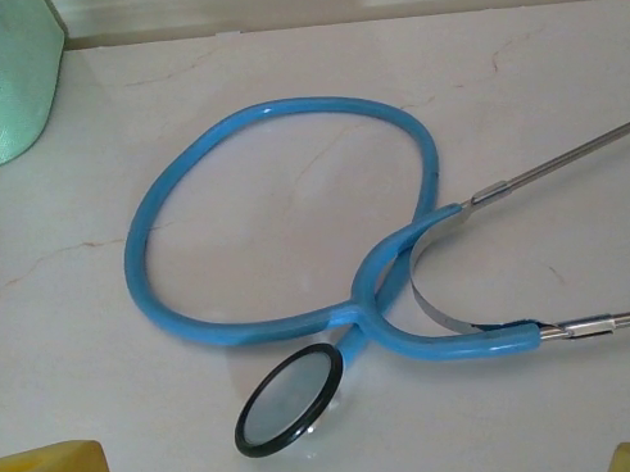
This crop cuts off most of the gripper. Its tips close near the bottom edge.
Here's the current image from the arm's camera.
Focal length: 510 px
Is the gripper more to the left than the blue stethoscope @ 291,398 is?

no

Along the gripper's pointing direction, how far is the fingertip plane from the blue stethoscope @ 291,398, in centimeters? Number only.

7.3

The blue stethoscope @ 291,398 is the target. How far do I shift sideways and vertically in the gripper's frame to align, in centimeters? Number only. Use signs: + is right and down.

(-2.3, 4.3)

